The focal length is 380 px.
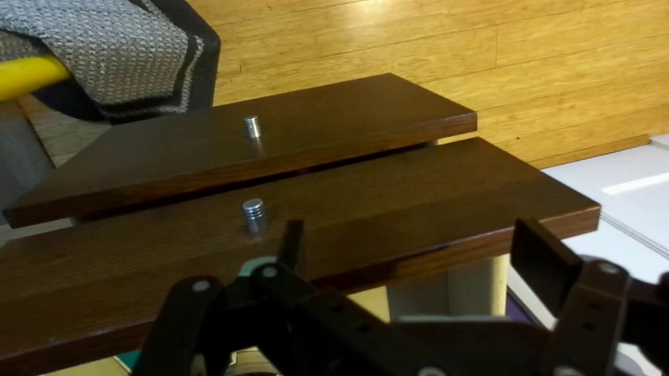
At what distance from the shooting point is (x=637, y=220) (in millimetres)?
1388

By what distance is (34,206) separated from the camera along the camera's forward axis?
266 mm

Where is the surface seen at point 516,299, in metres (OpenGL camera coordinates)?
(0.548, -0.336, -1.169)

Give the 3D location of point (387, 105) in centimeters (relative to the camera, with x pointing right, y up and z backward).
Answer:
(4.8, 7.8, -35.6)

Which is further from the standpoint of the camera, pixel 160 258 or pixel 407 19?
pixel 407 19

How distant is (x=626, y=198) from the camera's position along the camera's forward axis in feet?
4.81

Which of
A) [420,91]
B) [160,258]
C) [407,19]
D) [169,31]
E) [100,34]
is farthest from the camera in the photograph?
[407,19]

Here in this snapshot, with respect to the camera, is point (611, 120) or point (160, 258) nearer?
point (160, 258)

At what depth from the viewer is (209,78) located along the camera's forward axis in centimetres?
116.9

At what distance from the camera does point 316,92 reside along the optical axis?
45.3 cm

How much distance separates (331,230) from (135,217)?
0.475 ft

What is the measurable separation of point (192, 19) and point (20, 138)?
609 mm

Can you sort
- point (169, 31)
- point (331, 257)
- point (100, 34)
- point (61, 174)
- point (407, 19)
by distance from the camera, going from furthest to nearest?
point (407, 19) → point (169, 31) → point (100, 34) → point (61, 174) → point (331, 257)

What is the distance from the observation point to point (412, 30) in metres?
1.23

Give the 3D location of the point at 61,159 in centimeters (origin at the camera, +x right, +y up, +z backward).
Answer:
(-84.4, 9.4, -118.1)

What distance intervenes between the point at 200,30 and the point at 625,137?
166.7 cm

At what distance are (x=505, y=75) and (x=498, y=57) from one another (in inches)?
2.93

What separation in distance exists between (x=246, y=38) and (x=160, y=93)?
299 mm

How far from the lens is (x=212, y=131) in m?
0.37

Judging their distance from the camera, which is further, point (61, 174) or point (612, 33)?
point (612, 33)

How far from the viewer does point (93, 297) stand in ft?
0.63

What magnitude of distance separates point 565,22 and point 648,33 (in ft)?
1.16

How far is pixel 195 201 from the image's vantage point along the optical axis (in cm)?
27.2
